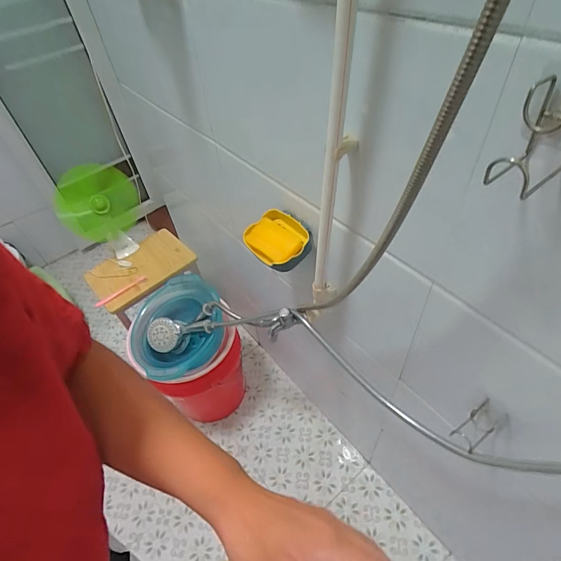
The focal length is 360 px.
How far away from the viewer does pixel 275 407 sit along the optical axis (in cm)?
134.7

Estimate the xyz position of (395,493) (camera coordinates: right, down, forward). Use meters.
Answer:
(0.364, 0.676, 1.145)

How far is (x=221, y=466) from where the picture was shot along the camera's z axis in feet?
0.941

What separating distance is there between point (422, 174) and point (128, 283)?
45.22 inches

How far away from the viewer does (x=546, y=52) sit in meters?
0.295

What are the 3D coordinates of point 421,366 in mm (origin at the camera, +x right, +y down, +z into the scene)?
(261, 159, 672)

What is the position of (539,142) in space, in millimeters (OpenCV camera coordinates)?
(226, -121, 315)

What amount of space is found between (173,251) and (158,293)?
229 millimetres

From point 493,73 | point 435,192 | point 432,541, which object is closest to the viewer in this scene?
point 493,73

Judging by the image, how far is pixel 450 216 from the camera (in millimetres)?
471

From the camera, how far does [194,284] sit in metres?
1.163

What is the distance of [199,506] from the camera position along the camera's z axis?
0.893 feet

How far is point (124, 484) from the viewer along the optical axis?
124.1 cm

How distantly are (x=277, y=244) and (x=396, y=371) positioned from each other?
15.48 inches

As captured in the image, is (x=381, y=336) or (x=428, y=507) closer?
(x=381, y=336)

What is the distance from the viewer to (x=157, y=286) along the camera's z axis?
120.9cm

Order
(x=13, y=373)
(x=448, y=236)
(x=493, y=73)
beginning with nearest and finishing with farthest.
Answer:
(x=13, y=373) < (x=493, y=73) < (x=448, y=236)

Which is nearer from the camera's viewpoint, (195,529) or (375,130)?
(375,130)

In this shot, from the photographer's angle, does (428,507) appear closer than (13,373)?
No

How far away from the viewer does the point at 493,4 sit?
0.715 ft

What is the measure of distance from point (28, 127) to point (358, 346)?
1.881 m

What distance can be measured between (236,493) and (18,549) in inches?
5.34

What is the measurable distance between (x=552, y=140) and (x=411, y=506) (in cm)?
115.9
